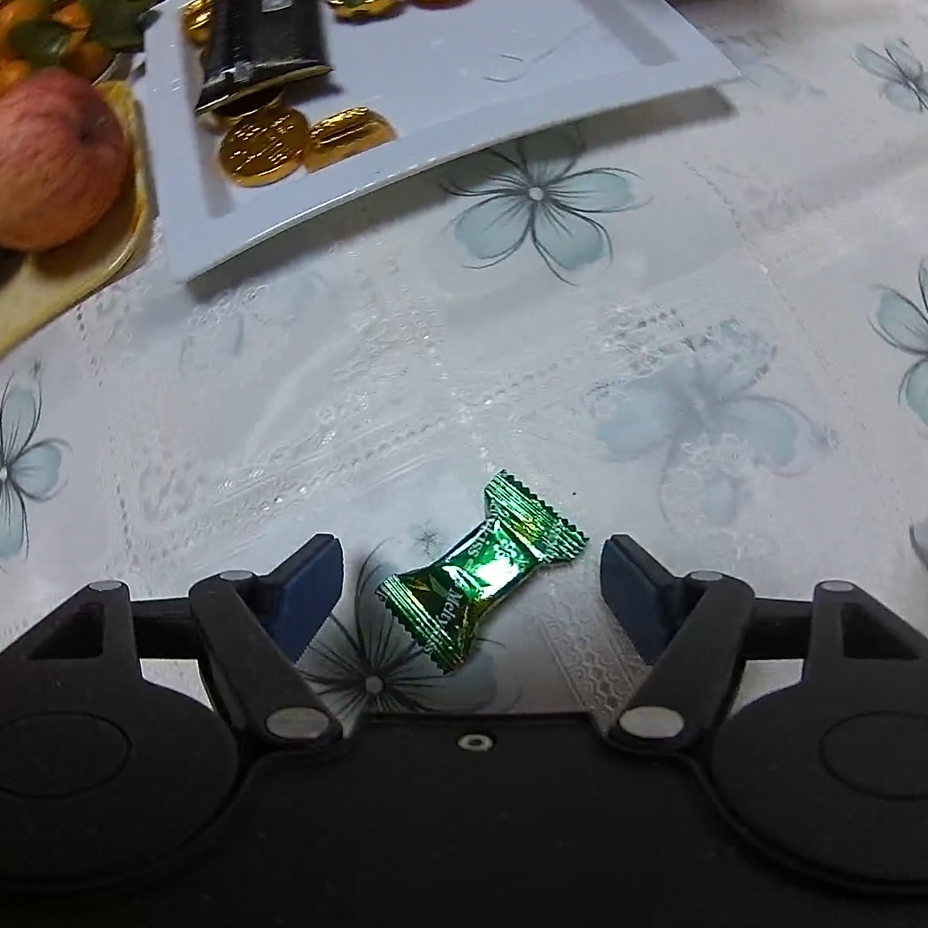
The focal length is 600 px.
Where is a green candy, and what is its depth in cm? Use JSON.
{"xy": [442, 599], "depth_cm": 16.5}
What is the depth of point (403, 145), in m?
0.21
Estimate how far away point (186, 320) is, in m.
0.21
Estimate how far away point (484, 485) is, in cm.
19.0
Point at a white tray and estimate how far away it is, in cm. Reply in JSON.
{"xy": [492, 68], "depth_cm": 24.2}
